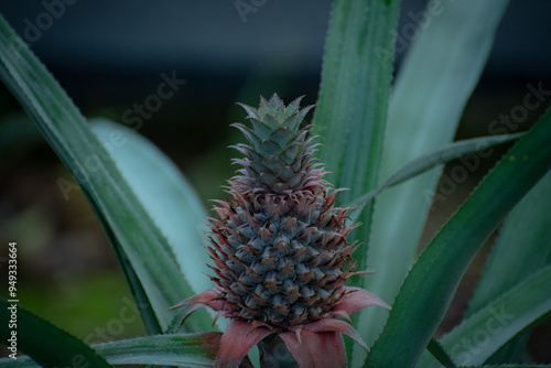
distance from the long pointed leaf @ x=161, y=198 to the spot at x=504, y=174, in cm? 38.0 cm
Would you say the pineapple crown @ x=277, y=150 is behind the long pointed leaf @ x=161, y=198, depth-wise, from the camera's view? (yes/no) no
Tell me the distance between the pineapple crown @ x=277, y=150 and the spot at x=22, y=56. Report lengths in cm. 19.9 cm
the camera and the spot at x=22, y=56 more than 31 cm apart? (yes/no) yes
In this picture, how far from the camera is the spot at x=144, y=280, in cm? 52.7 cm
How far is the spot at x=504, y=174 from me, looking through this camera, in cm? 41.9 cm
